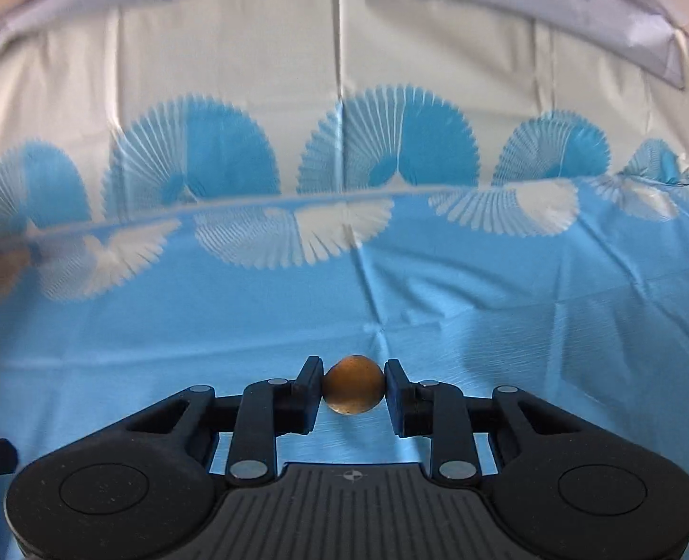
### Which one is deeper in the image, point (563,299) or point (90,409)?
point (563,299)

### What is the distance between the camera and point (573,237) (inches)?
14.6

### Which is nearer to us in this shot, point (576,314) or point (213,406)?
point (213,406)

### Point (414,182) closer than 8.5 in to the lens?
No

### How far into the scene is point (495,545), counting from the camera (inches)?
1.5

### What's the 3D distance point (90,409) to point (213,406) (inches)?
9.5

